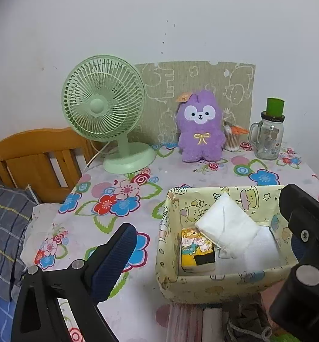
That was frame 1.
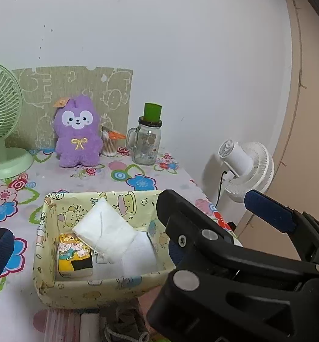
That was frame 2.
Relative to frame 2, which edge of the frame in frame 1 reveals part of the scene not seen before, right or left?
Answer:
Left.
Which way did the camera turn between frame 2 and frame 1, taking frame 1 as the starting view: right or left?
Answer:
Right.
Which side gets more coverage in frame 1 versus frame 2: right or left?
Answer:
Left.
